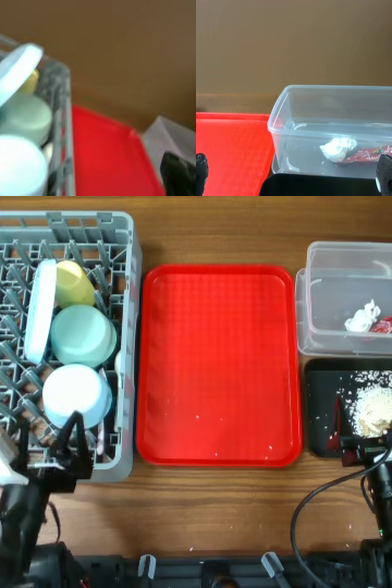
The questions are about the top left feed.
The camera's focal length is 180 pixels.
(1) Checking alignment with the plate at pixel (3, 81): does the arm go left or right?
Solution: I'm going with left.
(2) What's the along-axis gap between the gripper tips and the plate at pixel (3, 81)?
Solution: Estimated 0.152 meters.
